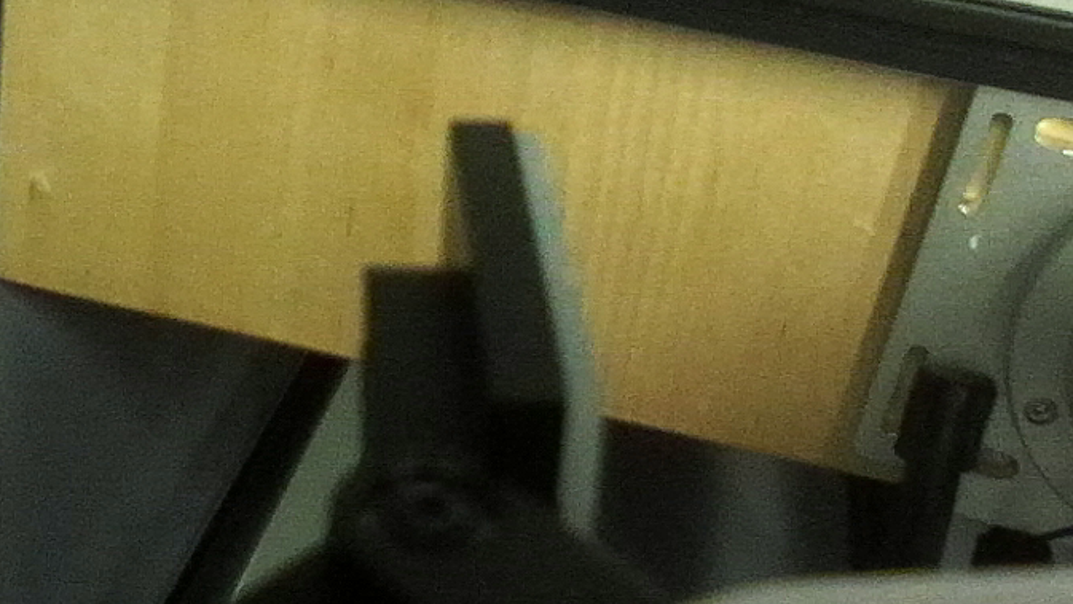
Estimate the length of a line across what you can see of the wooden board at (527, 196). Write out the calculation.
Real size ≈ 28.9 cm
Opposite edges: (1, 82), (898, 277)
Apparent size = √((898 − 1)² + (277 − 82)²) = 918 px
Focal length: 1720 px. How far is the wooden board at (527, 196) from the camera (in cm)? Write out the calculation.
Depth = focal length × real size ÷ apparent size = 1720 × 28.9 ÷ 918 = 54.1 cm
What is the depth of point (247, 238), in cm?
56.5
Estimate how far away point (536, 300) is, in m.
0.119
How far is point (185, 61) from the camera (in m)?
0.547
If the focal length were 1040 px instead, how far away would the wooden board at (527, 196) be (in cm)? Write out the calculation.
Depth = focal length × real size ÷ apparent size = 1040 × 28.9 ÷ 918 = 32.7 cm
